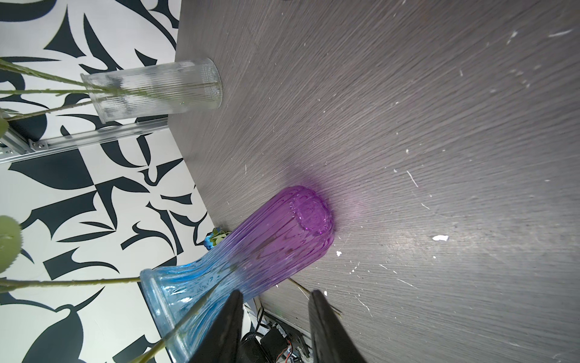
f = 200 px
How far is the vase seen at (285, 236) from the end of the gripper fingers in inches? Digits only. -> 6.3
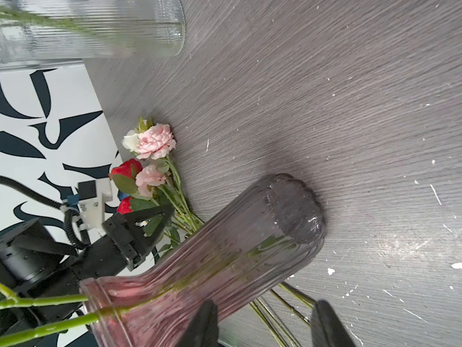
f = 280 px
How far is the purple vase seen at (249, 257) from the end of the gripper fingers in inches? Digits only. -> 6.2
